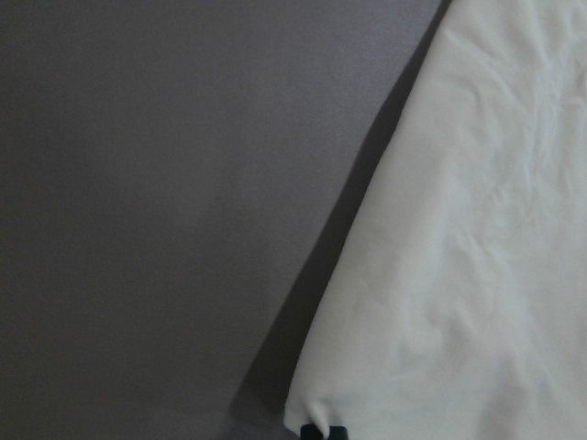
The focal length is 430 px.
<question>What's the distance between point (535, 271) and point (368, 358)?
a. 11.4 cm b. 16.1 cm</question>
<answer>a. 11.4 cm</answer>
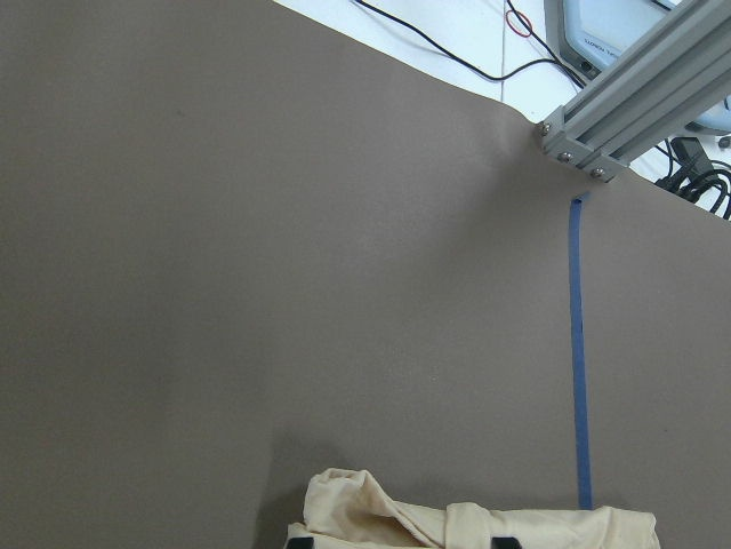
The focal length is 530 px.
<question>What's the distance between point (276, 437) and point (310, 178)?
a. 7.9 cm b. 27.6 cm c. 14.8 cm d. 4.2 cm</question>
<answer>c. 14.8 cm</answer>
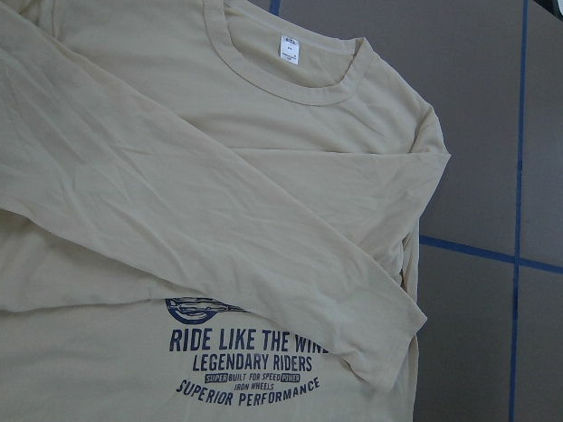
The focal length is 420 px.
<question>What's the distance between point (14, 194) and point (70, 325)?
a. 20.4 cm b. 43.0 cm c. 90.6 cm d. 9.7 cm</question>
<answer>d. 9.7 cm</answer>
